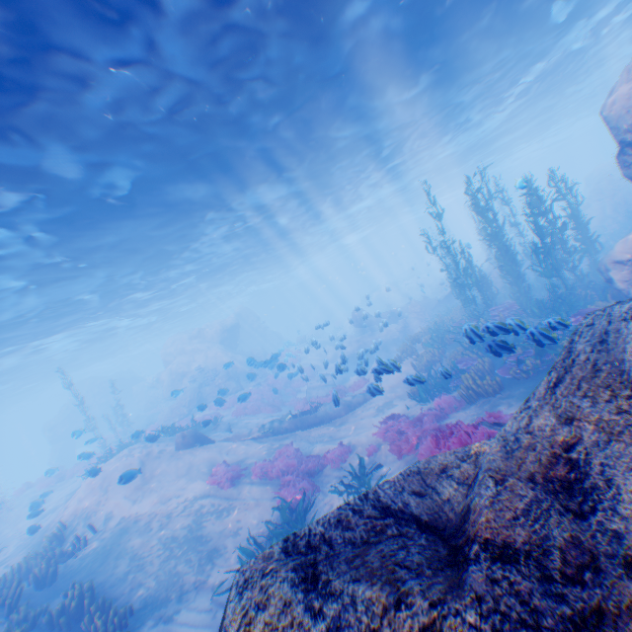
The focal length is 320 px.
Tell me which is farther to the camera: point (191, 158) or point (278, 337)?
point (278, 337)

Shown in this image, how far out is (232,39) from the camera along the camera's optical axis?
27.0 feet

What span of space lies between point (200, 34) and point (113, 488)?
17092 millimetres

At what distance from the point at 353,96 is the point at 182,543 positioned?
58.4 feet

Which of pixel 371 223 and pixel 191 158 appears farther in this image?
pixel 371 223

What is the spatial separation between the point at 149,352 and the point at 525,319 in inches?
3093

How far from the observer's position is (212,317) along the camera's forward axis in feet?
220

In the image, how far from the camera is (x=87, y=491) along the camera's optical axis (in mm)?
14867

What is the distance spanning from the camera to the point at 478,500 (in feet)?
8.43

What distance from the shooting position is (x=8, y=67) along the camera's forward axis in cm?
651

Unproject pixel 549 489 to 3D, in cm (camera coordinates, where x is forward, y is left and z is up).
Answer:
(247, -183, -136)

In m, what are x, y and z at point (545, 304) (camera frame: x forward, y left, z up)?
(14.13, -10.27, 0.51)

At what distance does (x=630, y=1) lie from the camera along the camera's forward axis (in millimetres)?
16766

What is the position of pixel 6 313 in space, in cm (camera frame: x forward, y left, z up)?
(1773, 1737, 14)

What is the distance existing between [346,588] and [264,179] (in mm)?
17425

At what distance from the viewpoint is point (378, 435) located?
11.5 metres

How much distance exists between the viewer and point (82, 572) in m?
10.4

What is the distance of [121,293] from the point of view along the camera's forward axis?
23.9 metres

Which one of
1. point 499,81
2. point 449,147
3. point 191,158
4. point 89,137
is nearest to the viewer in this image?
point 89,137

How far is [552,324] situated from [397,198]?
34.9 metres

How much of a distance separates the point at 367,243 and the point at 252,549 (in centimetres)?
6616

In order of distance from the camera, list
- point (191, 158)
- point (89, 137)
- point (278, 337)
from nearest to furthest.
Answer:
point (89, 137) → point (191, 158) → point (278, 337)

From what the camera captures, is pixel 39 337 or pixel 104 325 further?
pixel 104 325
